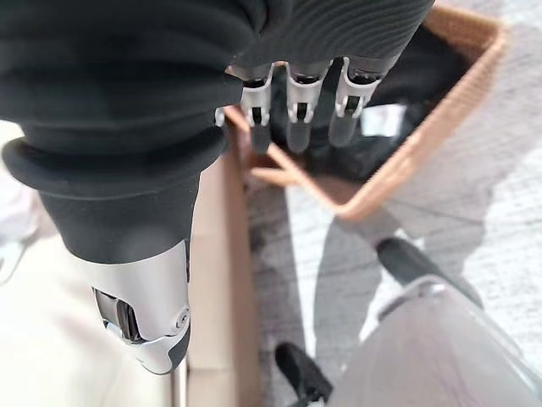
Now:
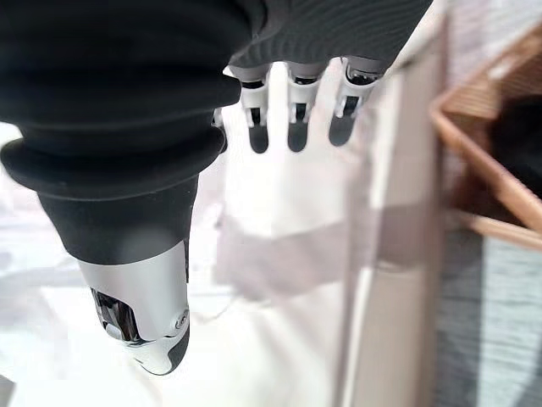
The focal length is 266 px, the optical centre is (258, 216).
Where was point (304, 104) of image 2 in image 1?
on the gripper
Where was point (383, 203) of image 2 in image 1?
hidden
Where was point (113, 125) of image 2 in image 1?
on the gripper
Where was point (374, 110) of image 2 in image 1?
hidden
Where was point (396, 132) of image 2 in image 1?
hidden
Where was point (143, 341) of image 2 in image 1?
on the gripper
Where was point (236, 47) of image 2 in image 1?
on the gripper
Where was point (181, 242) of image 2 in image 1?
on the gripper
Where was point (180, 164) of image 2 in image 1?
on the gripper
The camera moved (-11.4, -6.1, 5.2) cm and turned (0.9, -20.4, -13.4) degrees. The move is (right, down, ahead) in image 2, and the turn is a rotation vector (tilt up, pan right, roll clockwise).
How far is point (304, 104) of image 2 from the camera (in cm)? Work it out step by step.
Same point in image 1: it moves with the camera, so can't triangulate
Depth ~ 14.9 cm
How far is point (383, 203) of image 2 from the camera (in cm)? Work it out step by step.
Same point in image 1: hidden, so can't triangulate
Depth ~ 45.0 cm
